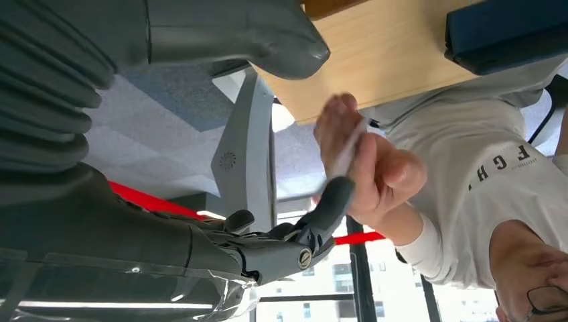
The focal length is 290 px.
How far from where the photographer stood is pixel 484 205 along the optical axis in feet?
1.970

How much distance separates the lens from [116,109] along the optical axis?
5.668 ft

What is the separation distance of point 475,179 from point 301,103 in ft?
1.355

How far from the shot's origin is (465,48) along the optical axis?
403 millimetres

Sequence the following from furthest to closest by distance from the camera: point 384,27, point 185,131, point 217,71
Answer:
point 185,131 → point 217,71 → point 384,27

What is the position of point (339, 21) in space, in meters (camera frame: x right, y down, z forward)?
(0.078, -0.197, 0.395)

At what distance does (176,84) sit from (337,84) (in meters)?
1.265

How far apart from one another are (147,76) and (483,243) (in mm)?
1558

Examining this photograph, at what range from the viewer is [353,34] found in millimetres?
416

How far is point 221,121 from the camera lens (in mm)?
1869

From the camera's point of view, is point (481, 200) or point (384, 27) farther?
point (481, 200)

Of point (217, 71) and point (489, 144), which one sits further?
point (217, 71)

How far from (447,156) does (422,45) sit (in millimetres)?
318

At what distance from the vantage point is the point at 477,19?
1.275ft

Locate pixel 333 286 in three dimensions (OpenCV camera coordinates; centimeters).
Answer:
(51.9, 126.4, 297.8)

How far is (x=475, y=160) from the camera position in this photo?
62.4 centimetres

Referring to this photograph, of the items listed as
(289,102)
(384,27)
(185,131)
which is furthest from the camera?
(185,131)

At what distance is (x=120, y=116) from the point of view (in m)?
1.783

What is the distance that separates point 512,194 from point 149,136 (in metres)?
2.016

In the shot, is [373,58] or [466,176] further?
[466,176]

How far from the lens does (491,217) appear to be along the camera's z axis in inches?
23.25

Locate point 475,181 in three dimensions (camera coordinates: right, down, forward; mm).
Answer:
(415, 36, 617)

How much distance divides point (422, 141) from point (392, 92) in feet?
0.742
